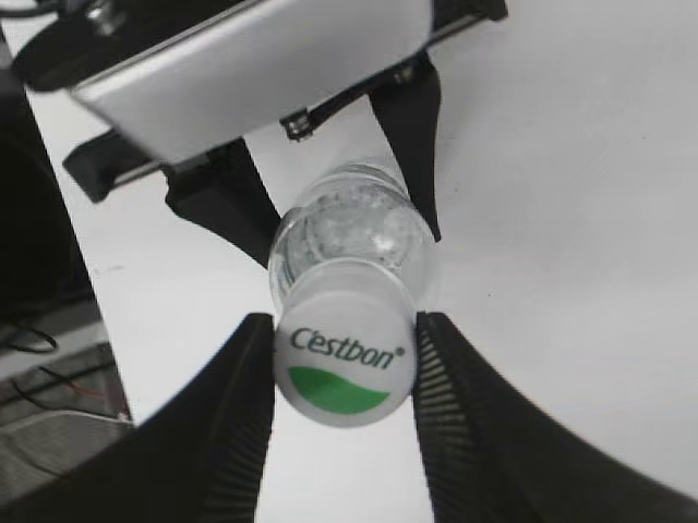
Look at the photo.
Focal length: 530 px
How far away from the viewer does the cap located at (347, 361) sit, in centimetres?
10.9 cm
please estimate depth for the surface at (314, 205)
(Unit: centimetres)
17.5 cm
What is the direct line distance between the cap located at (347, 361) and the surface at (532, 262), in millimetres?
201 mm
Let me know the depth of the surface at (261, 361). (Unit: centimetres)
10.2 cm
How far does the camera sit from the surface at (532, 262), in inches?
11.2 in
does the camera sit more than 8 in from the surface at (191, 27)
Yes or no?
no
